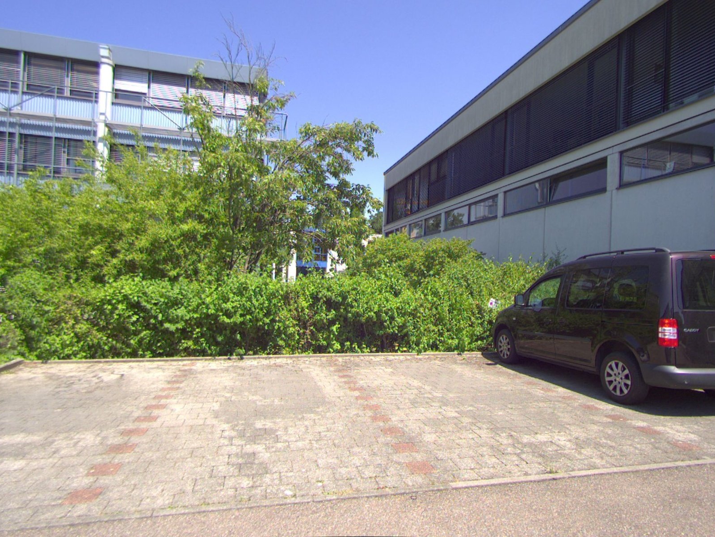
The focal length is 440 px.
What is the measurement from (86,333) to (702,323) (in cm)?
887

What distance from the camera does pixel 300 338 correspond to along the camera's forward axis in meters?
8.49

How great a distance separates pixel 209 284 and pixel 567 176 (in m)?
11.7

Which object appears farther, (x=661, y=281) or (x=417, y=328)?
(x=417, y=328)

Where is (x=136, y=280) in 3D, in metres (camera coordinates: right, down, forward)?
(-3.81, 0.20, 7.66)

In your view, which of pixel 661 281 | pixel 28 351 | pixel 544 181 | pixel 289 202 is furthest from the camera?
pixel 544 181

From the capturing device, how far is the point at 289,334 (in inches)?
330

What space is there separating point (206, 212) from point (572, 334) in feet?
22.9

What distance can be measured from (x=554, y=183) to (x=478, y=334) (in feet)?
25.3

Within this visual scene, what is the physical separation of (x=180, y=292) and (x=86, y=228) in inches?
106

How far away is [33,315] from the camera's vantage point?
7.32 meters

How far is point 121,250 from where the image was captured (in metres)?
8.42

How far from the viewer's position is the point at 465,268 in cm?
1208

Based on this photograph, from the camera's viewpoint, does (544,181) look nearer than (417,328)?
No

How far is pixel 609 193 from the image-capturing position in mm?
11768

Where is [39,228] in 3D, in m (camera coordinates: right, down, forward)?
(-6.58, -0.80, 9.24)

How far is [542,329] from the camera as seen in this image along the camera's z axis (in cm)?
674

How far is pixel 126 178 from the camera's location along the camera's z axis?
8611mm

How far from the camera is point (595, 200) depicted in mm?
12272

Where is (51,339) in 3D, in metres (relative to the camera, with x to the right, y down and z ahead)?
(-5.04, 1.12, 7.32)

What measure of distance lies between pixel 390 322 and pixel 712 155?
24.7ft

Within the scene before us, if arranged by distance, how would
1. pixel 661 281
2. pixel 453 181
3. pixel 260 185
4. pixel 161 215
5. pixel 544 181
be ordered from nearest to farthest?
pixel 661 281, pixel 161 215, pixel 260 185, pixel 544 181, pixel 453 181

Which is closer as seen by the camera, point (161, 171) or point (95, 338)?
point (95, 338)
